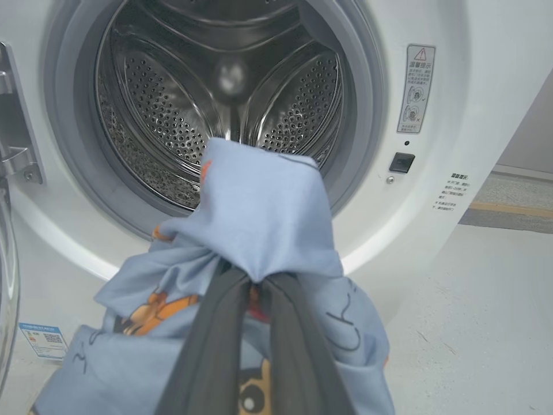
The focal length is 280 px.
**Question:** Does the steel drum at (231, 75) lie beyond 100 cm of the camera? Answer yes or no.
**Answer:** No

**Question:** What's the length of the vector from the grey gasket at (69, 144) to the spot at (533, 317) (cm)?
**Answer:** Approximately 118.0 cm

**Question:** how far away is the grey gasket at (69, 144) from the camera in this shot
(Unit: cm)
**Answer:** Approximately 27.0 cm

